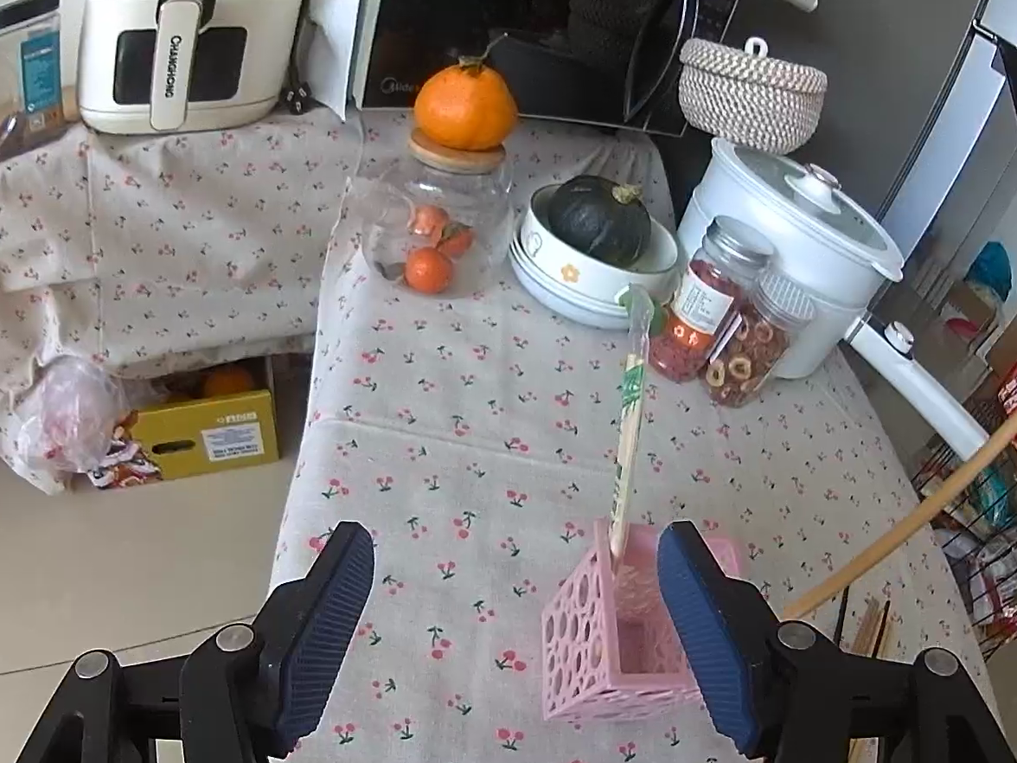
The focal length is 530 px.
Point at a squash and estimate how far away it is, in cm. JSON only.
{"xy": [599, 218], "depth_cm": 44.9}
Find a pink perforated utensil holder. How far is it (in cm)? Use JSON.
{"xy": [613, 656], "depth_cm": 18.5}
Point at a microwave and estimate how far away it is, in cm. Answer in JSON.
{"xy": [579, 3], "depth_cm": 45.2}
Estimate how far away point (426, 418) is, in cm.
36.9
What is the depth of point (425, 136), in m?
0.395
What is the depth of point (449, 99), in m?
0.362
